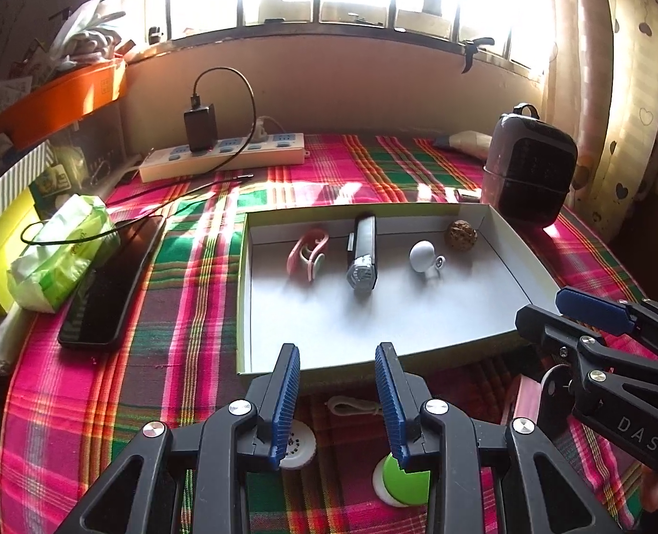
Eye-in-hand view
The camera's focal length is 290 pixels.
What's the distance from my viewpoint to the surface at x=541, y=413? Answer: About 13.2 cm.
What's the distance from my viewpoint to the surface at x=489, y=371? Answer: About 17.3 cm.
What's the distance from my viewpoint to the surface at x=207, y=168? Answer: About 37.9 cm.
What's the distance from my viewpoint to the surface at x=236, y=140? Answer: About 41.1 cm.
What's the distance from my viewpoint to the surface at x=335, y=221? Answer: About 25.6 cm.
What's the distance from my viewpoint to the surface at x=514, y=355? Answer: About 18.1 cm.
